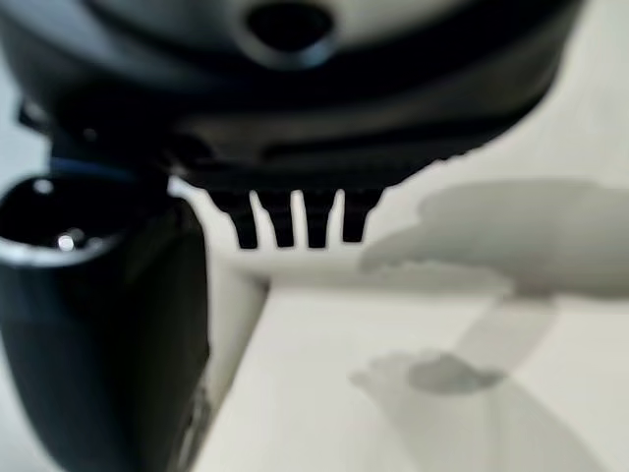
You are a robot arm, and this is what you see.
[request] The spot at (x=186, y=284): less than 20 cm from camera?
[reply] yes
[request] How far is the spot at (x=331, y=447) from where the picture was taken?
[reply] 32.8 cm
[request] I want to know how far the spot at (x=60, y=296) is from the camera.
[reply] 6.8 cm
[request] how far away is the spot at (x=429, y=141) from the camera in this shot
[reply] 6.2 cm
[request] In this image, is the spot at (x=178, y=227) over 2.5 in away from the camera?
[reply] yes
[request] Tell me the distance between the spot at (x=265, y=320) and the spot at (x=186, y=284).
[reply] 43.7 cm
